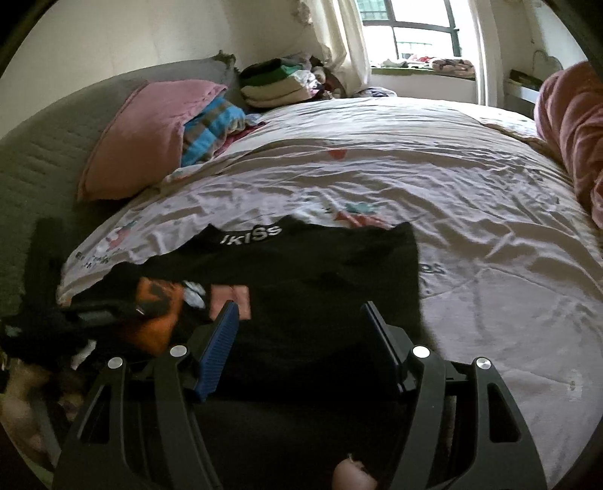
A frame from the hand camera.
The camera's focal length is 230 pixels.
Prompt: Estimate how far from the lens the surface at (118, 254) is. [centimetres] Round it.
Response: Around 40 centimetres

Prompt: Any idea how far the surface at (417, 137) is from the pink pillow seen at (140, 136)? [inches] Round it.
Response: Around 33 inches

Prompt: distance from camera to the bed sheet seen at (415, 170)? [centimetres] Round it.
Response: Around 39 centimetres

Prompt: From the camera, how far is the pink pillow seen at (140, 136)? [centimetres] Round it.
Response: Around 53 centimetres

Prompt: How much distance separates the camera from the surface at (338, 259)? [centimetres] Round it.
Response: Around 27 centimetres

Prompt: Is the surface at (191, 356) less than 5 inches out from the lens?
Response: Yes

